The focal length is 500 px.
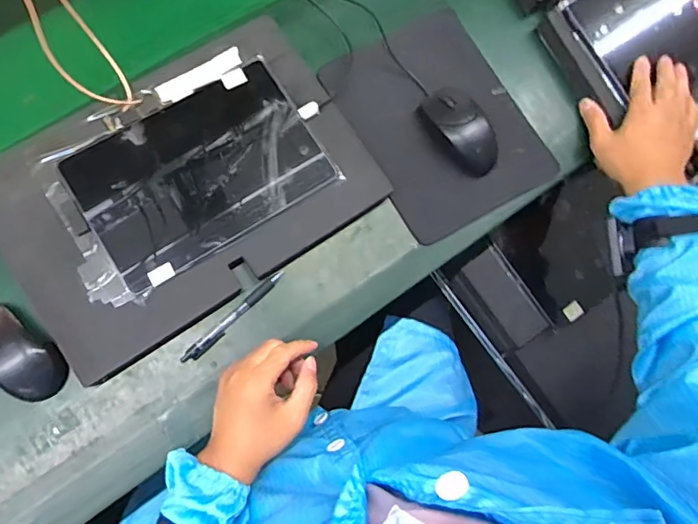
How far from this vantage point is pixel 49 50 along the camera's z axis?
473mm

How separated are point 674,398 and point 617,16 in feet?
1.549

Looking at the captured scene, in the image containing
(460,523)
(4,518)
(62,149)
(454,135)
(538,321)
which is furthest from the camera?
(538,321)

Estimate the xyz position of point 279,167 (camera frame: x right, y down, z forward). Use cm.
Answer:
(-7.6, -10.3, 53.5)

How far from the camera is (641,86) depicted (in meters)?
0.619

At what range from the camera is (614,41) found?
1.165m

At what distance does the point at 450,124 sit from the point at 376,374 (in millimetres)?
345

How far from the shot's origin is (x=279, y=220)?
0.536 metres

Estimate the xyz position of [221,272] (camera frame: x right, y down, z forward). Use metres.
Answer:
(-0.135, 0.011, 0.516)

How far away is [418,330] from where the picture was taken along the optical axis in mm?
733

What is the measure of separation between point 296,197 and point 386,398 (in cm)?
31.7

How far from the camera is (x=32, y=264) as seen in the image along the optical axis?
1.587 ft

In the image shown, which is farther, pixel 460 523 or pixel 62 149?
pixel 62 149

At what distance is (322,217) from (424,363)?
0.967 ft

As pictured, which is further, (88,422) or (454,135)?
(454,135)

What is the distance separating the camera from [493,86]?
63.9 cm

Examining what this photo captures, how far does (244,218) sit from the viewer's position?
52.3 centimetres

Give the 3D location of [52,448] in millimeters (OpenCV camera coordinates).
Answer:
(-293, 185, 467)

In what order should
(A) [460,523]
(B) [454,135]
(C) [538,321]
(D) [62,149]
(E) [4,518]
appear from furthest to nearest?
(C) [538,321] → (B) [454,135] → (D) [62,149] → (E) [4,518] → (A) [460,523]

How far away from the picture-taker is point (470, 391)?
742 mm

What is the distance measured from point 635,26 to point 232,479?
3.987 feet

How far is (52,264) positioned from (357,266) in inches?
12.69
